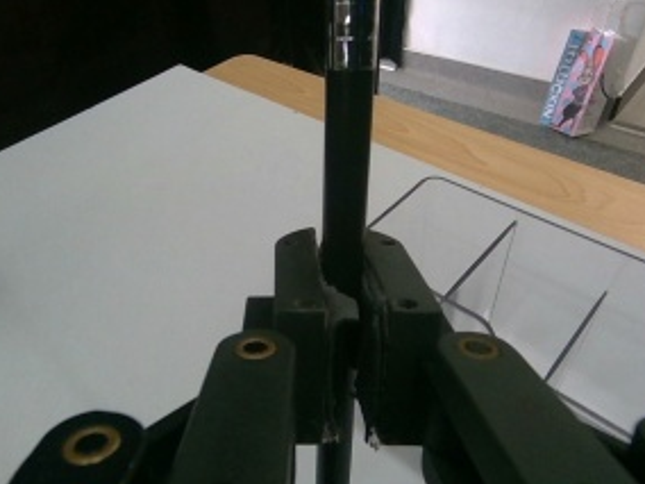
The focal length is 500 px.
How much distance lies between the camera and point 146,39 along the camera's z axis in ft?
4.38

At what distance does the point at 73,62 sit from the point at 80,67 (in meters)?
0.02

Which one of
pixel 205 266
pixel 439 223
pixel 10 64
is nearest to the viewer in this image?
pixel 439 223

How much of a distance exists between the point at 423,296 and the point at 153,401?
233mm

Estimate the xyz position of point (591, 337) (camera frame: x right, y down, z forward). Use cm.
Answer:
(12.0, 4.3, 22.9)

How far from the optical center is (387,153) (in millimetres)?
425

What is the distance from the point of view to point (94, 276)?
342 millimetres

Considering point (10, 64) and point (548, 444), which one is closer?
point (548, 444)

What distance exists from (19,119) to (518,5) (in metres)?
1.48

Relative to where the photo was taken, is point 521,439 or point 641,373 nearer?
point 521,439

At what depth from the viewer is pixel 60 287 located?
0.34m

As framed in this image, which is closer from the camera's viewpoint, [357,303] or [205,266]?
[357,303]

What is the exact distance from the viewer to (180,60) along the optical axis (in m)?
1.44

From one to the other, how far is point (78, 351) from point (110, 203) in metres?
0.15

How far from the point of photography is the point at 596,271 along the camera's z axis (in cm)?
20.5

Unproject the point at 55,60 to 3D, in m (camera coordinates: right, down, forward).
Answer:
(-0.651, -0.443, 1.160)

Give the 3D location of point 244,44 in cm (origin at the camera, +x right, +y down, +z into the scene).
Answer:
(-25.2, -63.0, 156.6)

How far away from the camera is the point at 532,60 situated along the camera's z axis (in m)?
1.65

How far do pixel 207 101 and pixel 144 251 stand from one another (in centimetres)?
22.0

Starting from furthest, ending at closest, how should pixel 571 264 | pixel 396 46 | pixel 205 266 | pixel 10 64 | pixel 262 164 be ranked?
1. pixel 396 46
2. pixel 10 64
3. pixel 262 164
4. pixel 205 266
5. pixel 571 264

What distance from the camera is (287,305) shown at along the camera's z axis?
0.08 meters

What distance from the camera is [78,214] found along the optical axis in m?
0.39
